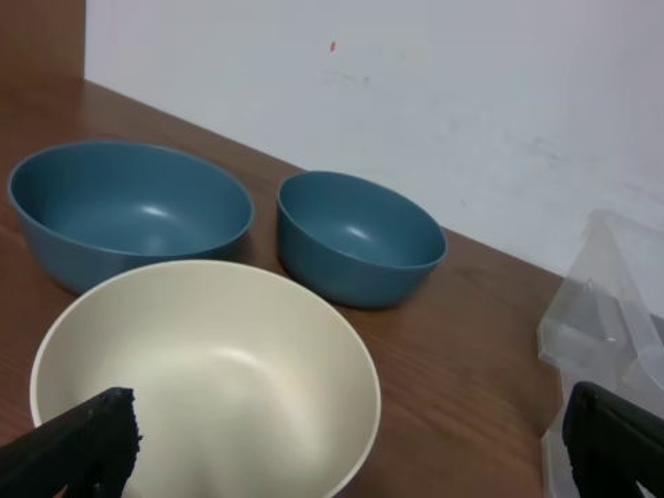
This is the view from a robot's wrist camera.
the surface at (572, 168) depth from viewpoint ... 53cm.
the surface at (8, 381) vs the surface at (396, 414) farther ... The surface at (396, 414).
Distance (the surface at (8, 381), the surface at (572, 168)) ... 57cm.
